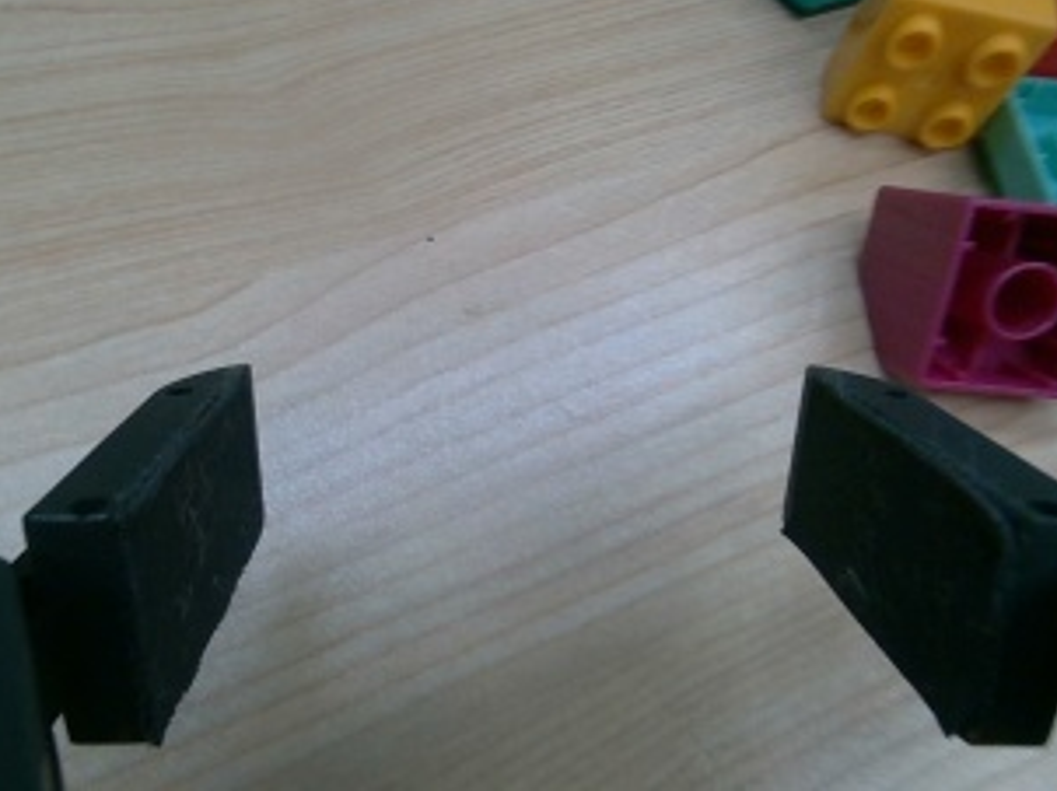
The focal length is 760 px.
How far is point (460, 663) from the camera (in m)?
0.112
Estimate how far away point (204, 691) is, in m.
0.108
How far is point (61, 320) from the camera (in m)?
0.136
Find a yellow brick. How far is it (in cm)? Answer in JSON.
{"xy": [960, 19], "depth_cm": 14.6}
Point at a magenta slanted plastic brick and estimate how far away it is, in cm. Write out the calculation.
Location: (999, 274)
Edge pixels: (995, 392), (1015, 201)
Span in pixels = sqrt((1015 - 995)^2 + (392 - 201)^2) = 192 px
Physical span ≈ 3.2 cm
Depth = focal length * physical span / span in pixels = 760 * 3.2 / 192 = 12.7 cm
